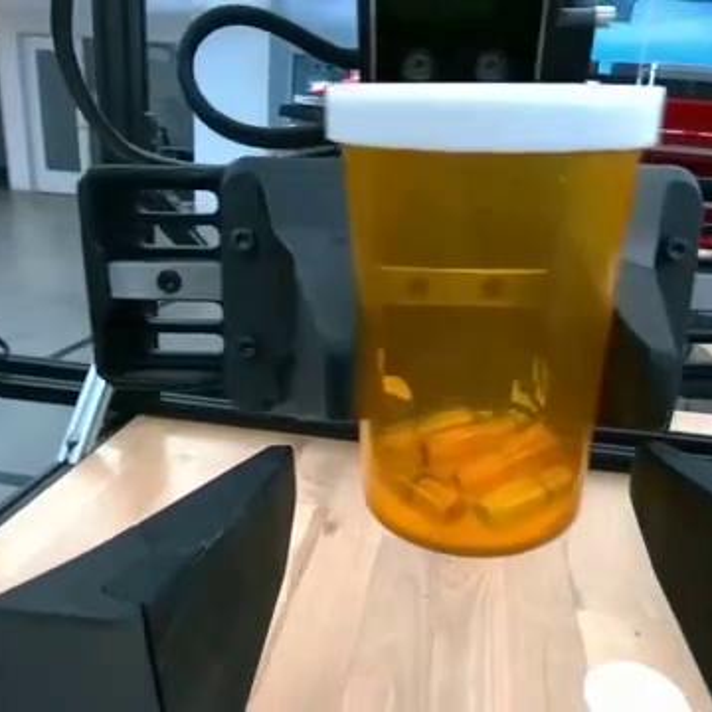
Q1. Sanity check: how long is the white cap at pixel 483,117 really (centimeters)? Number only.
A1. 4

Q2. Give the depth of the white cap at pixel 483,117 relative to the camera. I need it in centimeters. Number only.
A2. 7

